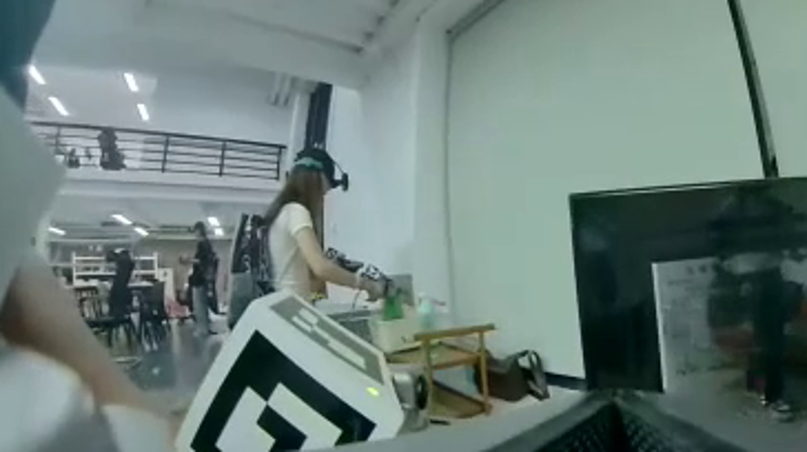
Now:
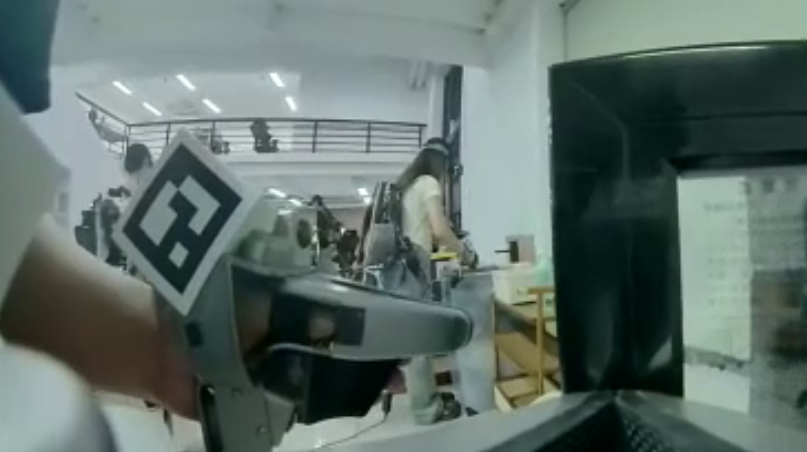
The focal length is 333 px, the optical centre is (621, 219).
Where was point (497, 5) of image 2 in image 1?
[380, 24]
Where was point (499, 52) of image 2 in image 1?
[376, 74]
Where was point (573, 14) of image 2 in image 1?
[459, 42]
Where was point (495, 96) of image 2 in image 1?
[368, 121]
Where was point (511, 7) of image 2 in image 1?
[394, 28]
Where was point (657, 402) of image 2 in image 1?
on the gripper
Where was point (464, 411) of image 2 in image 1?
out of view
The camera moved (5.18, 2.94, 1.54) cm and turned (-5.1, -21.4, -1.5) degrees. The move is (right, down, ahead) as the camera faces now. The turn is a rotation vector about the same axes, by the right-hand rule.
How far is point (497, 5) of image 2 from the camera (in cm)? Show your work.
Match in image 1: (380, 24)
Lens distortion: too large to triangulate
Depth ~ 232.0 cm
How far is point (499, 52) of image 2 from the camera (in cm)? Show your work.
Match in image 1: (376, 74)
Lens distortion: too large to triangulate
Depth ~ 253.8 cm
